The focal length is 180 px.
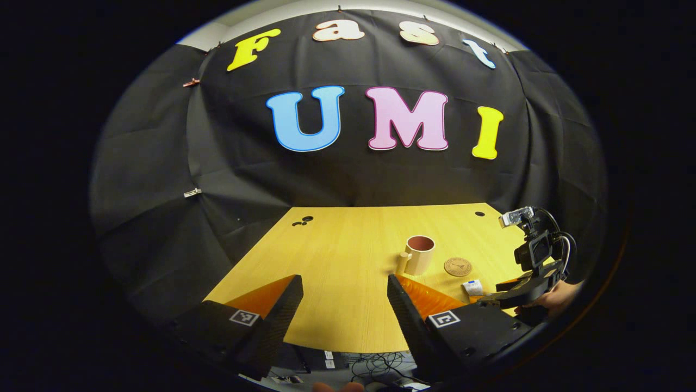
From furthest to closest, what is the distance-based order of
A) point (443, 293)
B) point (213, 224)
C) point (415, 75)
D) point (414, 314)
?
point (213, 224)
point (415, 75)
point (443, 293)
point (414, 314)

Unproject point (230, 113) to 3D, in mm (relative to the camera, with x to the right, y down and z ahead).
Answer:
(-539, -453, 567)

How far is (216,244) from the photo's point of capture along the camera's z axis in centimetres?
65.9

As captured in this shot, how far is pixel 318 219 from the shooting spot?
28.82 inches

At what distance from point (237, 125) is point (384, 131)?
2.146 feet

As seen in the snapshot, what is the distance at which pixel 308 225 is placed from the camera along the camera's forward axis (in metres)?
0.682

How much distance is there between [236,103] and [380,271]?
93.5cm

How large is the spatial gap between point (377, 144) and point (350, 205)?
343 millimetres

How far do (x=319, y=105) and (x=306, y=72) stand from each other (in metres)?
0.195

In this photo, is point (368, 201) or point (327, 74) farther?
point (368, 201)

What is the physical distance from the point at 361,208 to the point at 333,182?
18.7 cm

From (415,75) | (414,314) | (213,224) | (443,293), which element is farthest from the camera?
(213,224)

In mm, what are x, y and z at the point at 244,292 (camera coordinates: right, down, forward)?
(-272, 273, 339)

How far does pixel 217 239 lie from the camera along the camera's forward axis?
675 millimetres

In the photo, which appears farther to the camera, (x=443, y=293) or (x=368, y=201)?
(x=368, y=201)

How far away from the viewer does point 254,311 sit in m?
0.075

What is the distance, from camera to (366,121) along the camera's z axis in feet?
2.065

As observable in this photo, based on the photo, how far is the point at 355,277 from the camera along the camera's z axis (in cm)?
41.4

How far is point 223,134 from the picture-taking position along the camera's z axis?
23.67 inches

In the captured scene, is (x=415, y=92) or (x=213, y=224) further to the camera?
(x=213, y=224)

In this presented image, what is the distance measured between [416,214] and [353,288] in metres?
0.482

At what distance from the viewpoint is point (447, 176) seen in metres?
0.705

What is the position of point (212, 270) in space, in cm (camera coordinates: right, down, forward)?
(-66.0, 38.7, 59.5)
